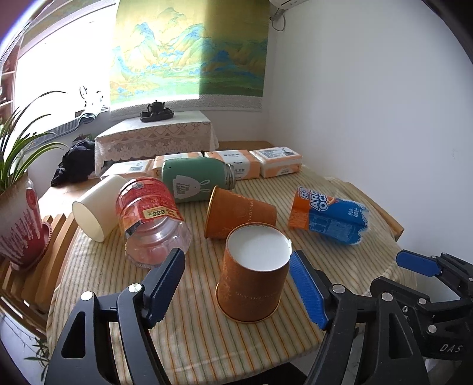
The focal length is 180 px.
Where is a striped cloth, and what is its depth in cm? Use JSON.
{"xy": [201, 346], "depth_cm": 13.0}
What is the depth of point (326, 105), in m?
0.97
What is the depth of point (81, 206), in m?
0.18
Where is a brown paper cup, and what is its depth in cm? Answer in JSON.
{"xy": [229, 210], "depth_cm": 21.8}
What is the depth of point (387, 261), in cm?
21.3
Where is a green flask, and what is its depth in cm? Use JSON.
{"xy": [191, 179], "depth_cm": 28.2}
